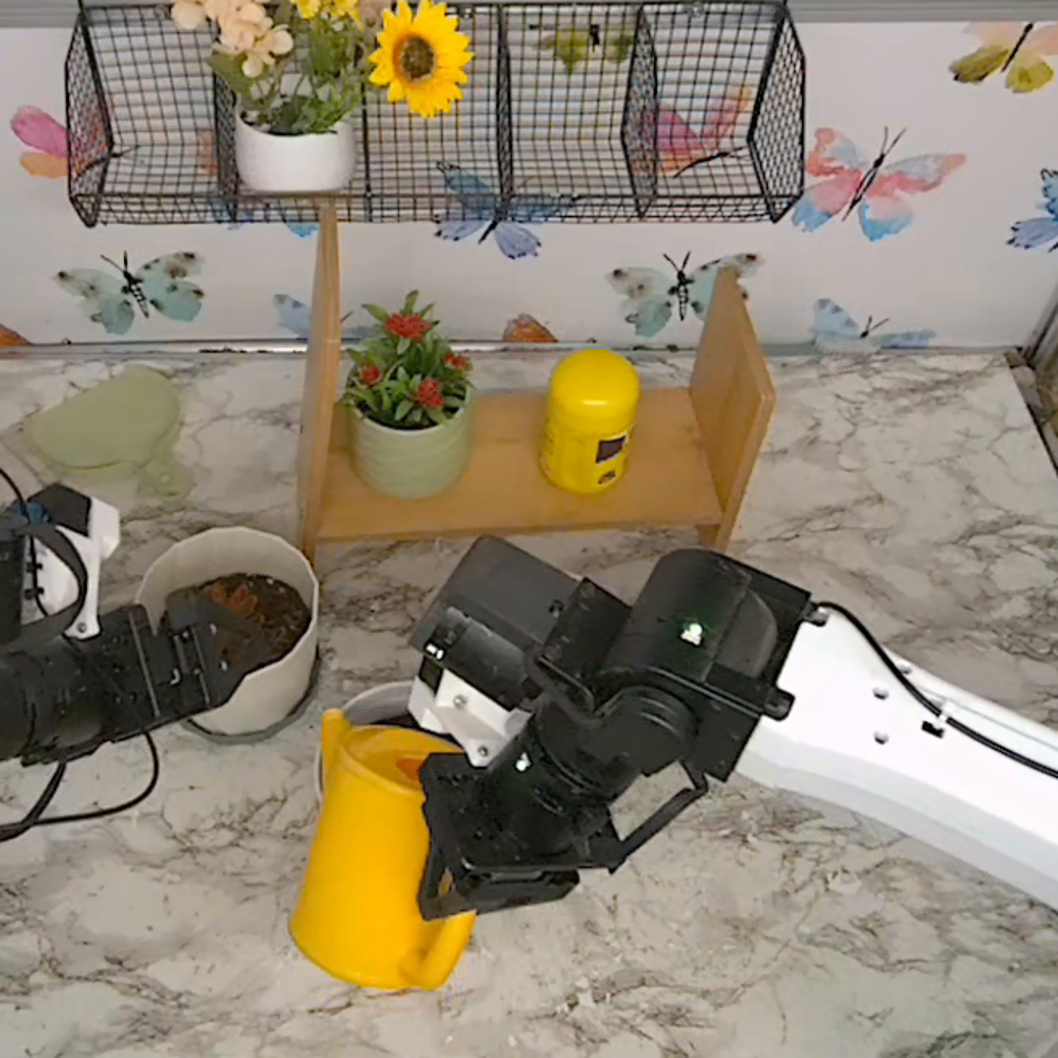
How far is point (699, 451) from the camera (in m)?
1.05
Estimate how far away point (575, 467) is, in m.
1.00
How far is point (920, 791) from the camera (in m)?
0.46
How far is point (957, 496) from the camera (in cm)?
112.9
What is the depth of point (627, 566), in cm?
107.8
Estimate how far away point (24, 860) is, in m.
0.91
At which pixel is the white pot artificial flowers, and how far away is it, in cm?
(295, 71), 96.8 cm
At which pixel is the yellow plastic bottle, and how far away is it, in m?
(593, 395), 0.959 m
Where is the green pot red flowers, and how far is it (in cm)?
(408, 390), 93.8 cm
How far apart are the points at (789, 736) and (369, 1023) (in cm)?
49.8
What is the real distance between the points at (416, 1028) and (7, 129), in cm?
80.6
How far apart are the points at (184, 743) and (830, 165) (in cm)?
76.4
